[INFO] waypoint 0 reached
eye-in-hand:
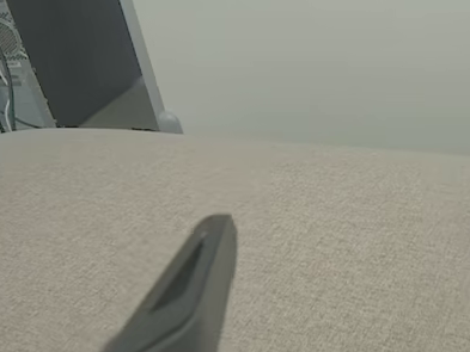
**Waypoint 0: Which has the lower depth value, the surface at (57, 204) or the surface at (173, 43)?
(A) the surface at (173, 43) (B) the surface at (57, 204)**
(B)

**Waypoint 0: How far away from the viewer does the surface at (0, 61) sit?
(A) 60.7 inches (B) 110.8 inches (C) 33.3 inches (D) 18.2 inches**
(A)

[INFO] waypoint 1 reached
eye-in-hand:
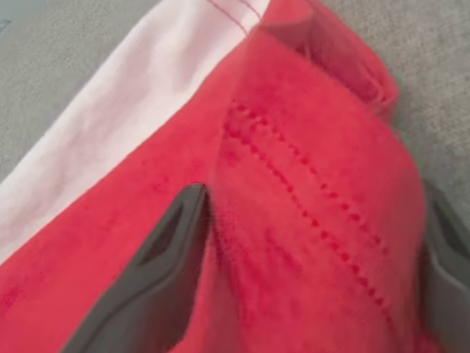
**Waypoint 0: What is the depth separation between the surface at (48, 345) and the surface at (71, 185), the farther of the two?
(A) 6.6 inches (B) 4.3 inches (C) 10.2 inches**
(A)

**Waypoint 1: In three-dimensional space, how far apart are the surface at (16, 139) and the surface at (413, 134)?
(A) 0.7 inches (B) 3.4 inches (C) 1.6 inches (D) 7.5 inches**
(D)

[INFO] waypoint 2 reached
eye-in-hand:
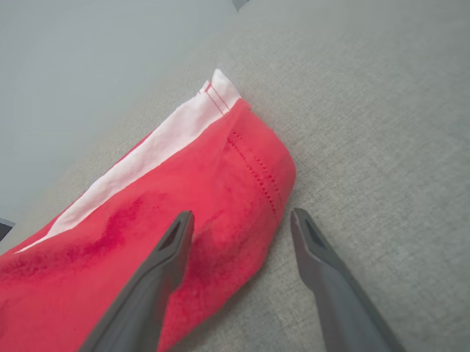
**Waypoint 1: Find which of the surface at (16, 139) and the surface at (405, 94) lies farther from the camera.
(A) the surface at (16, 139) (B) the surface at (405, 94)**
(A)

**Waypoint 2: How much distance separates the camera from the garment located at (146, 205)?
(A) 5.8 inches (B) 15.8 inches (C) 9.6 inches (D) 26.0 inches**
(A)

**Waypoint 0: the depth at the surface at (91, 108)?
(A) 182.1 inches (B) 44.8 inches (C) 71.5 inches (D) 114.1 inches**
(C)

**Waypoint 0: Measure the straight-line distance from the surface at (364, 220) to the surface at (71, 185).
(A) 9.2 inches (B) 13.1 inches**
(A)

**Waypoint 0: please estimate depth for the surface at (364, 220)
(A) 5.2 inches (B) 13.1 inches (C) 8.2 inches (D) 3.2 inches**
(B)

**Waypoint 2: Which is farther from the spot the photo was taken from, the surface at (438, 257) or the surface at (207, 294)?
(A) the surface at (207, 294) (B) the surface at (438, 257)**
(A)

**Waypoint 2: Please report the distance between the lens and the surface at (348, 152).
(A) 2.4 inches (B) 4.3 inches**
(B)

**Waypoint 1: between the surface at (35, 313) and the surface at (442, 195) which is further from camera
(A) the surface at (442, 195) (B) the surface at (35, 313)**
(B)

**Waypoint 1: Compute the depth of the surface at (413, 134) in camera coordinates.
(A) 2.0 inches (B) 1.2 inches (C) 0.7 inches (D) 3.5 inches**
(D)

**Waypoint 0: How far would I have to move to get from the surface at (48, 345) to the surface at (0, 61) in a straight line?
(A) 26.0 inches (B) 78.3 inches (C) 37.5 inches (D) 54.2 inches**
(D)

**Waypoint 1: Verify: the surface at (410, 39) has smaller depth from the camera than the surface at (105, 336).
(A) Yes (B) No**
(B)

